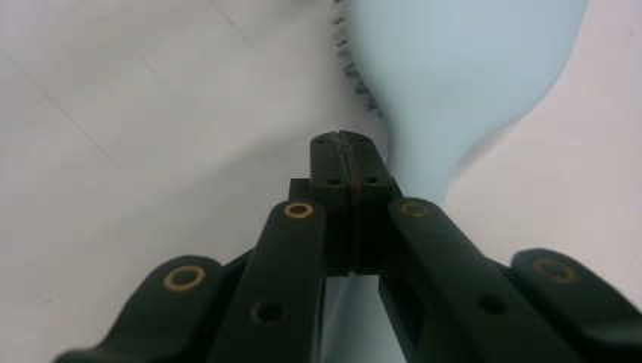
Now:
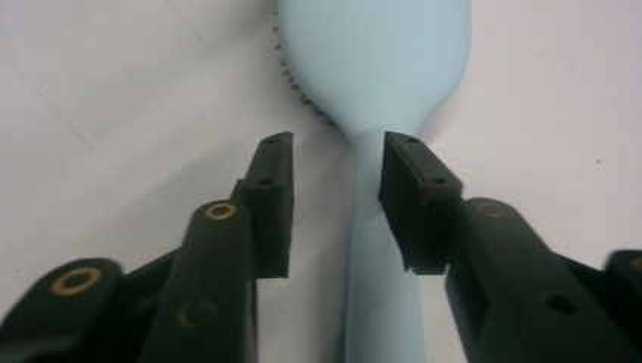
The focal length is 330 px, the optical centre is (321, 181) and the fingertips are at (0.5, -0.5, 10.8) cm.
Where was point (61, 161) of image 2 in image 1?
[81, 176]
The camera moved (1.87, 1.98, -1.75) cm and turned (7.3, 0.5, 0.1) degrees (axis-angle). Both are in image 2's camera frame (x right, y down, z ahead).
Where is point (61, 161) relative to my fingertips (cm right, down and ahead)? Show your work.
In image 1: (81, 176)
Lens distortion: small
Corrected for the turn = (81, 176) rotated by (-7.3, -0.5, -0.1) degrees = (75, 219)
Parallax in y = 219 − 161 = 58 px
Pixels from centre = 219 − 181 = 38 px
Depth = (focal length × move down − pixels from centre × move ahead) / parallax = (330 × 1.98 − 38 × (-1.75)) / 58 = (653.4 − (-66.5)) / 58 = 719.9 / 58 = 12.4 cm
Right of the camera = (x − centre x) × depth / focal length = (61 − 321) × 12.4 / 330 = -9.8 cm
Down from the camera = (y − centre y) × depth / focal length = (161 − 181) × 12.4 / 330 = -0.8 cm
Offset = (right, down, depth) − fingertips = (-9.8, -0.8, 12.4) − (0.5, -0.5, 10.8) = (-10.3, -0.3, 1.6) cm
Between the fingers? no
